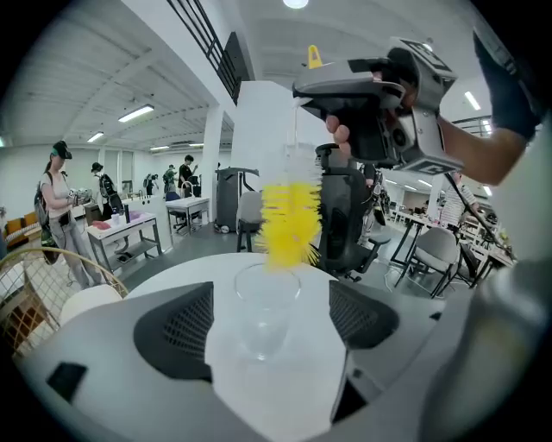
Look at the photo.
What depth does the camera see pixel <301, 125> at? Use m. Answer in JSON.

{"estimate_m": 2.785}

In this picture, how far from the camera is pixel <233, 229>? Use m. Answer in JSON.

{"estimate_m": 2.071}

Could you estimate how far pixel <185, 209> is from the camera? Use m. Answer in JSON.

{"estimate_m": 1.768}

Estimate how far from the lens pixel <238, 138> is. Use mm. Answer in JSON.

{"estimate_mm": 2902}

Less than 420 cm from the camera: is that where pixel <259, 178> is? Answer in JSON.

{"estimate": true}

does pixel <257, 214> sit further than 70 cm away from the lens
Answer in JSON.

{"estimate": true}

